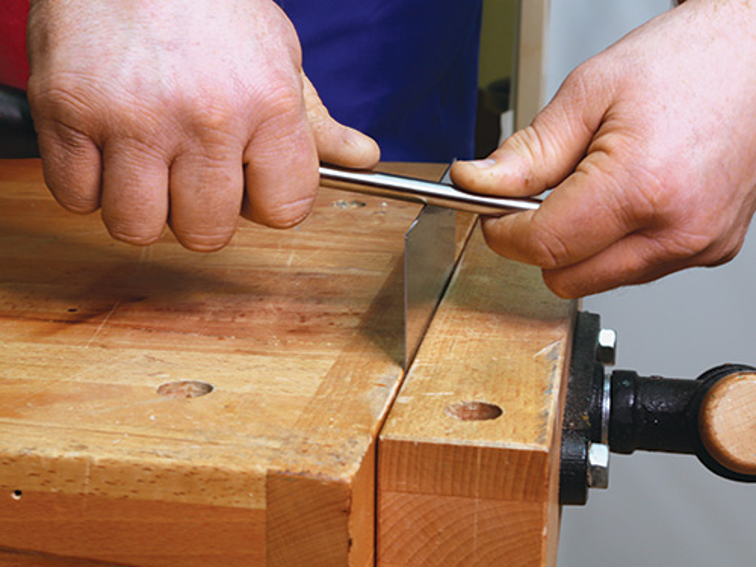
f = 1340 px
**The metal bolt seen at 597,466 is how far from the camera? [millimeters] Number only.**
426

